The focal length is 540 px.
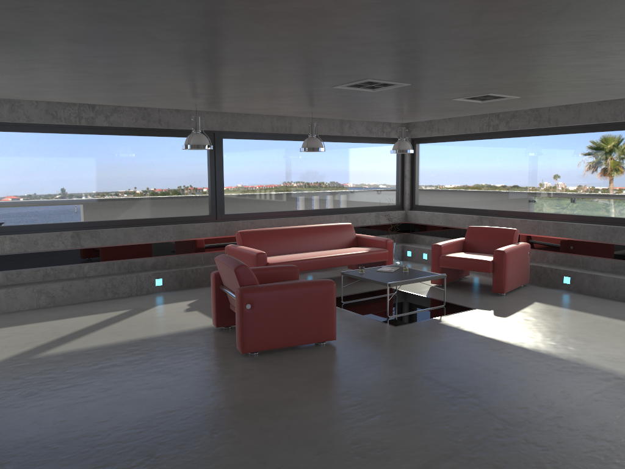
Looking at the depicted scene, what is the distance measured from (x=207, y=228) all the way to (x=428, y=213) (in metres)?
4.50

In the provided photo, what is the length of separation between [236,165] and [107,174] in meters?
2.13

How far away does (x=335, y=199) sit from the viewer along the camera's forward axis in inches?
411

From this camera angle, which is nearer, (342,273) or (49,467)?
(49,467)

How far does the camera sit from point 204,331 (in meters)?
6.09

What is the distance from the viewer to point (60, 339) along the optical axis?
5.84 meters

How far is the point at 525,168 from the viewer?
9150mm

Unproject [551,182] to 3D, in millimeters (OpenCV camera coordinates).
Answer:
(3879, -847, 8786)

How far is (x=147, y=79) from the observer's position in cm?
500

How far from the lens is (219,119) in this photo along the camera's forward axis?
879 cm

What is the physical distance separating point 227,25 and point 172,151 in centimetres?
560

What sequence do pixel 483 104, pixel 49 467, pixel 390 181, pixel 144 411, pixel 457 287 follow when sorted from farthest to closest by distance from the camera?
1. pixel 390 181
2. pixel 457 287
3. pixel 483 104
4. pixel 144 411
5. pixel 49 467

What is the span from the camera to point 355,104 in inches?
274

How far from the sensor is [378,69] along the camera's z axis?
4.64 m

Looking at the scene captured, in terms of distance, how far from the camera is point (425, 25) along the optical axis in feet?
10.7

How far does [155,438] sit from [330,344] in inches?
91.9

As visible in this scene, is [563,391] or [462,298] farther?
[462,298]

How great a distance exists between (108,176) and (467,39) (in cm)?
603

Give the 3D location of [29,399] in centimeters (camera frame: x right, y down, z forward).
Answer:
(-224, 131, 429)

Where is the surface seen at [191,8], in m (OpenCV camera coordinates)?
(-0.64, -1.20, 2.87)

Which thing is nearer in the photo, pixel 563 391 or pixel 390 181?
pixel 563 391

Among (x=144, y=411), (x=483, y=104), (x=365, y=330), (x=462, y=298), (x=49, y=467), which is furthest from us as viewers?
(x=462, y=298)

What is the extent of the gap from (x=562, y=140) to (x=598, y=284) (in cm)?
238
